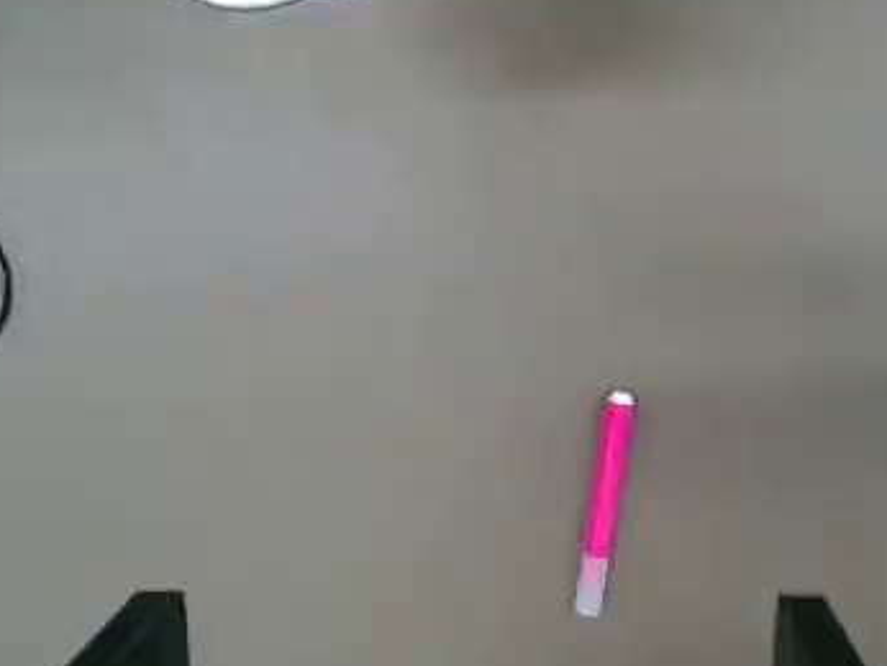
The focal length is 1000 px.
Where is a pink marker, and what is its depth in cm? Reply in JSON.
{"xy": [606, 500], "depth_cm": 57.6}
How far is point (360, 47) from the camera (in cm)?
56.9
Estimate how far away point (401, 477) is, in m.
0.584
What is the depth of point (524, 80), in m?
0.571
